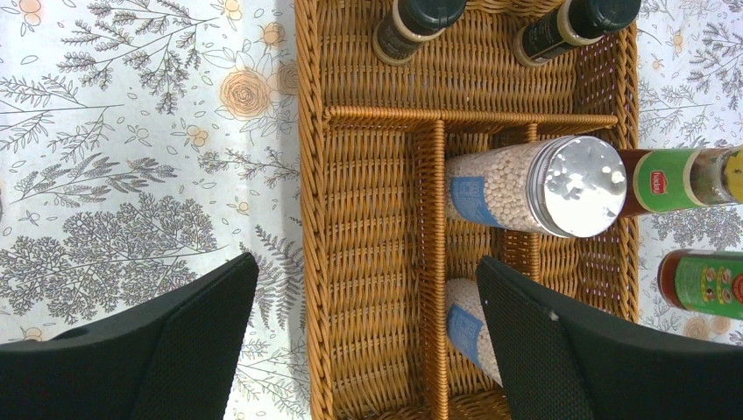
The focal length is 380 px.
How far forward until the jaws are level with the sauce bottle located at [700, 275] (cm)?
7.1 centimetres

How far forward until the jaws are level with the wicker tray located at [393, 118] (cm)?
15.7 centimetres

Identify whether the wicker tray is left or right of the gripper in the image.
right

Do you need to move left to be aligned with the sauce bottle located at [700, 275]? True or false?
false

